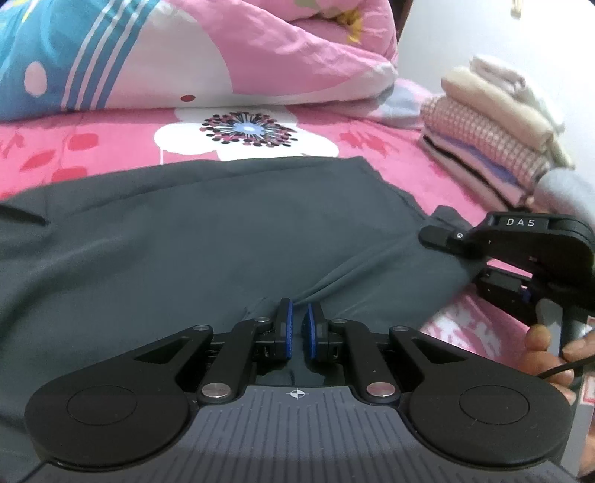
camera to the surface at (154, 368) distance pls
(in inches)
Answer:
2.5
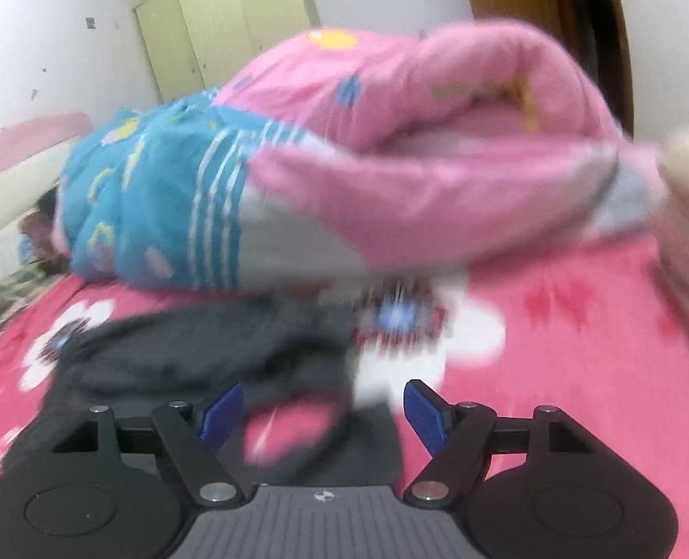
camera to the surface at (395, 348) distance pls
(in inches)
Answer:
10.5
